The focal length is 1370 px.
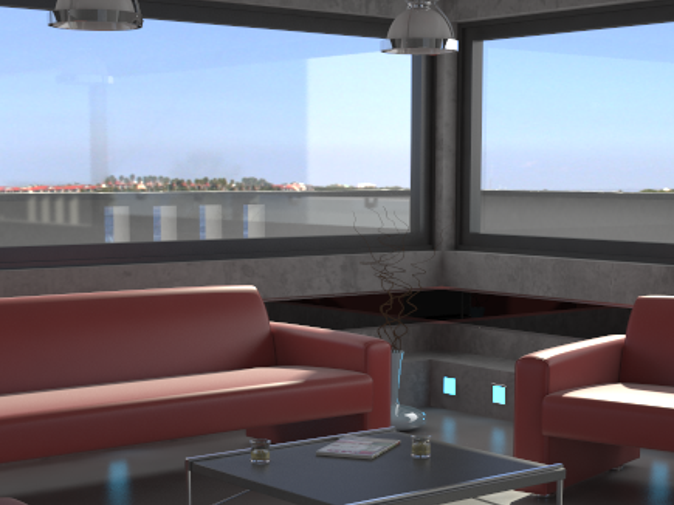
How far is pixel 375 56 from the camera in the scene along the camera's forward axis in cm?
894

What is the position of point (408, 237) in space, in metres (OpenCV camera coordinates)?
(0.47, -0.09, 9.12)

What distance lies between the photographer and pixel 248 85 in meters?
8.33

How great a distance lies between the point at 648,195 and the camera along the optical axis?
26.5 ft

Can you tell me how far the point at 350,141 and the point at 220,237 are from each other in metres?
1.16

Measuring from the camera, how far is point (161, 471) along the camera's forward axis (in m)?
6.80

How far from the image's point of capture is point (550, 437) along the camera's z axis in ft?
20.1

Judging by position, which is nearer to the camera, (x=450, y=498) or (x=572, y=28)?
(x=450, y=498)

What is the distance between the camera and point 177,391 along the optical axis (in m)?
6.04

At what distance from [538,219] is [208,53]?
2.33m

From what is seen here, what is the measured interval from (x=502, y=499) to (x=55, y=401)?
2059 mm

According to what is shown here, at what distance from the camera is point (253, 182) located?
8380 millimetres

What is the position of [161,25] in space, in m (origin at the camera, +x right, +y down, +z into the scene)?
(-1.00, -1.29, 7.94)

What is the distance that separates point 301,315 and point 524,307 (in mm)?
1404

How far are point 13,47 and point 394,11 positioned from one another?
8.43 ft

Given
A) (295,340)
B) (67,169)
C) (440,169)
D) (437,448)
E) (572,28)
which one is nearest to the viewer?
(437,448)

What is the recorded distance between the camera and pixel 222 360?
23.1ft

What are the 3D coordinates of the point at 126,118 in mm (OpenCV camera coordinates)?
(-1186, -750, 7820)

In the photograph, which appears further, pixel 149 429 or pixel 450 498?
pixel 149 429

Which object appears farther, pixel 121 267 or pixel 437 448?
pixel 121 267

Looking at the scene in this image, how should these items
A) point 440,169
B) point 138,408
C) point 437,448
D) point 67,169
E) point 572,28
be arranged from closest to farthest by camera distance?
1. point 437,448
2. point 138,408
3. point 67,169
4. point 572,28
5. point 440,169

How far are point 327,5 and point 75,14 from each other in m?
3.12

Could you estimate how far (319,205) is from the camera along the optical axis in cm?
871
